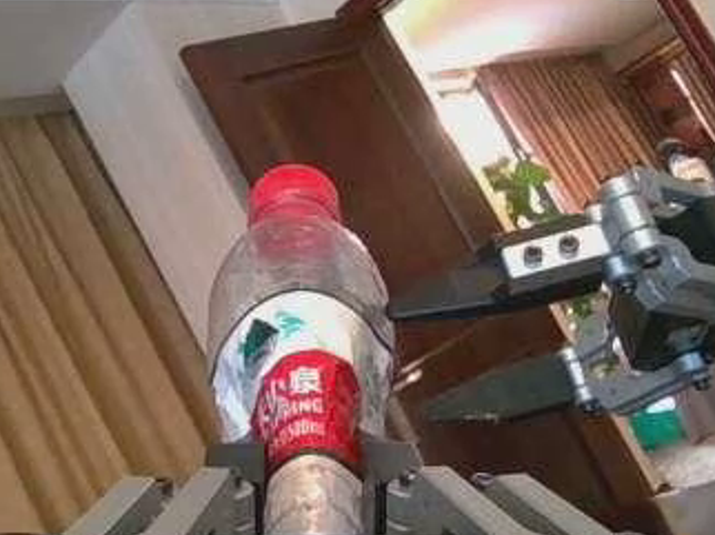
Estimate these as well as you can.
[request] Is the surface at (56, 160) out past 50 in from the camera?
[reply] Yes
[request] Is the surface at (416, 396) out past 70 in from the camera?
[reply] Yes
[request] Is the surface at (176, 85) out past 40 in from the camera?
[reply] Yes
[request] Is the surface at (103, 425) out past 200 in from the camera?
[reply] No
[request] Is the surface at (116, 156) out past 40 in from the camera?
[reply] Yes
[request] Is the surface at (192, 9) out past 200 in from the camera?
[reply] No
